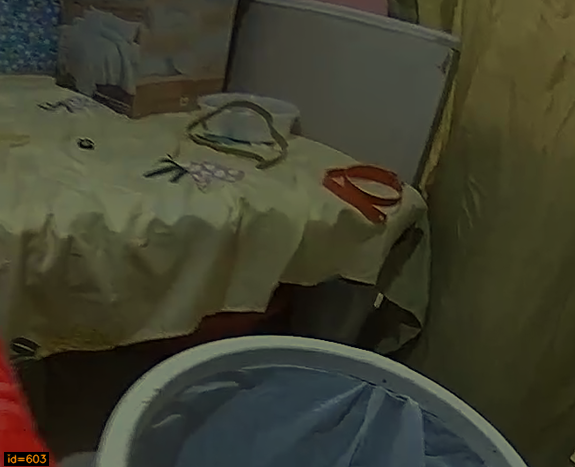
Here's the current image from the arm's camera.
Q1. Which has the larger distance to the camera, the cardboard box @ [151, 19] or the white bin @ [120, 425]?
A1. cardboard box

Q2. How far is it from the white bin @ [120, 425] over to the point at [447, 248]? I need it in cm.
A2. 93.9

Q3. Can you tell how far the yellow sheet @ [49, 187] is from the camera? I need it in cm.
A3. 66.1

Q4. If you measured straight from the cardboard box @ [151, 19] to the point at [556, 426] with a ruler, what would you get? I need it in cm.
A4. 119.0

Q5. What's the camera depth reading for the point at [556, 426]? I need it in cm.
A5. 92.0

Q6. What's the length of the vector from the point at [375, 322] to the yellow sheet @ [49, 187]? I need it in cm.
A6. 77.4

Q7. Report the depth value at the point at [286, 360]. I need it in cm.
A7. 32.3

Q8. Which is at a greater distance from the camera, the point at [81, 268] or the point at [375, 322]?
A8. point at [375, 322]

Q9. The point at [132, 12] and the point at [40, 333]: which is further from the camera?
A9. point at [132, 12]

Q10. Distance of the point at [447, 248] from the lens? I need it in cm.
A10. 106.8

